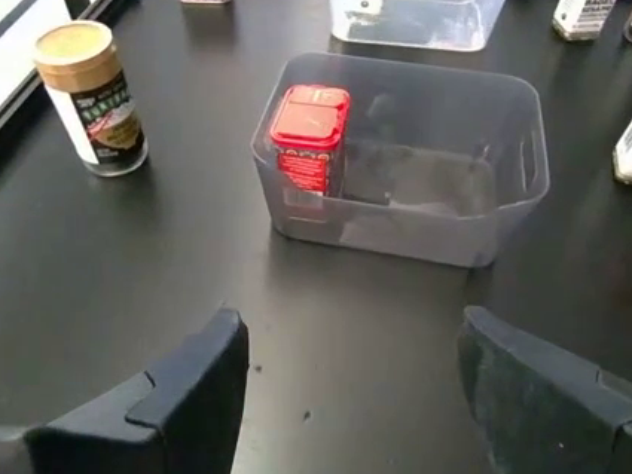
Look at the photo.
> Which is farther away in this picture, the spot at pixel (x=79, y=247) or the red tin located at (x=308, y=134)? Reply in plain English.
I think the spot at pixel (x=79, y=247).
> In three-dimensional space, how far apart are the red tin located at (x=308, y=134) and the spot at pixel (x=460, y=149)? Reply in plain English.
Somewhere around 16.9 centimetres.
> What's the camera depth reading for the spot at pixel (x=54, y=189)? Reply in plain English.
Estimated at 41.8 centimetres.
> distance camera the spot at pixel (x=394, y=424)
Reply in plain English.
Maybe 29.6 centimetres.
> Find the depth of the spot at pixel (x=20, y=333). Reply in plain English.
I'd say 33.2 centimetres.
